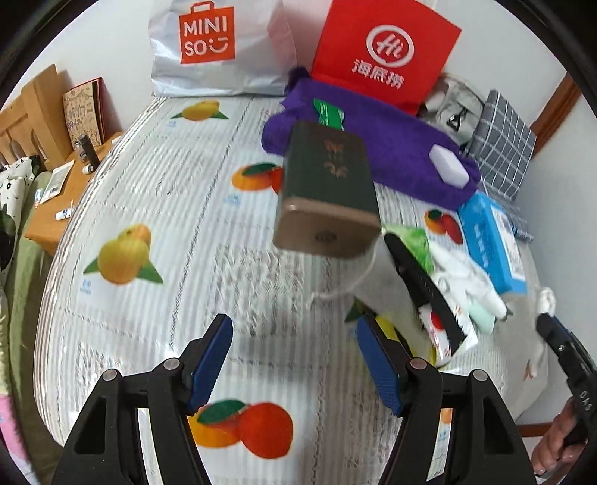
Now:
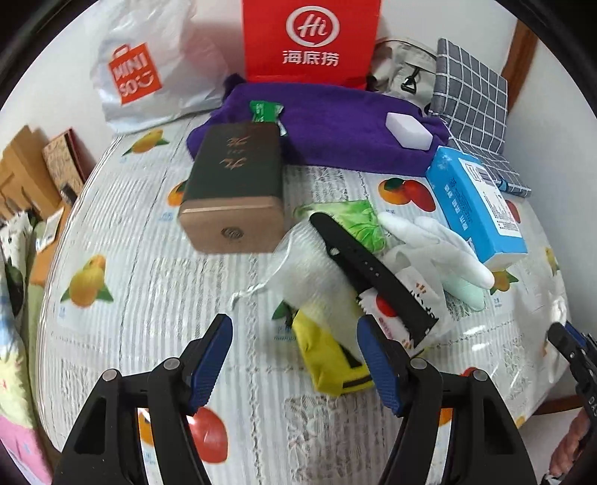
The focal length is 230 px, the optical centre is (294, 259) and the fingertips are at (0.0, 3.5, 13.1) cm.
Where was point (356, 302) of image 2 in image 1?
[416, 314]
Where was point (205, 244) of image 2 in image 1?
[290, 241]
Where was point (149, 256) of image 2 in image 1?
[213, 239]
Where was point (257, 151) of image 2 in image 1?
[355, 163]
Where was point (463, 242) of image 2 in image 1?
[486, 278]
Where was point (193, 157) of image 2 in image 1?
[264, 143]
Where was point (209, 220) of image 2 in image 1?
[310, 221]
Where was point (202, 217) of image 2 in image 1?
[306, 217]
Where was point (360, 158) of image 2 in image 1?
[415, 186]
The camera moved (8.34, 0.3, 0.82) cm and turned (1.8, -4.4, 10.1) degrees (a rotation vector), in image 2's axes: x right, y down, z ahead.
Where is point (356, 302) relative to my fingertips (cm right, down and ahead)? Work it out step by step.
Same point in image 1: (416, 314)
Lens distortion: too large to triangulate
Depth by eye: about 15.8 cm
Right of the camera = (x - centre x) * depth / focal length = (356 - 294) * 15.8 / 230 = 4.3 cm
Down from the camera = (y - centre y) * depth / focal length = (302 - 259) * 15.8 / 230 = 3.0 cm
Offset = (right, down, depth) - fingertips = (4.3, 3.0, 15.8) - (0.0, 3.5, 13.1) = (4.3, -0.5, 2.7) cm
Is that point where the fingertips would close? no
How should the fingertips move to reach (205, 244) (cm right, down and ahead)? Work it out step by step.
Same point in image 1: (290, 241)
Lens distortion: small
With the camera's turn undone = (290, 241) rotated by (-1.8, 4.4, -10.1) degrees = (305, 248)
Parallax in x = 305 - 205 = 100 px
Pixels from centre = 305 - 294 = 11 px
Depth = (focal length * move right - pixels from centre * move ahead) / parallax = (230 * 8.34 - 11 * 0.82) / 100 = (1918.2 - 9.02) / 100 = 1909.18 / 100 = 19.1 cm
Right of the camera: about -7.8 cm
Down from the camera: about -1.3 cm
Offset = (right, down, depth) - fingertips = (-7.8, -1.3, 19.1) - (0.0, 3.5, 13.1) = (-7.8, -4.8, 6.0) cm
Is that point where the fingertips would close? no
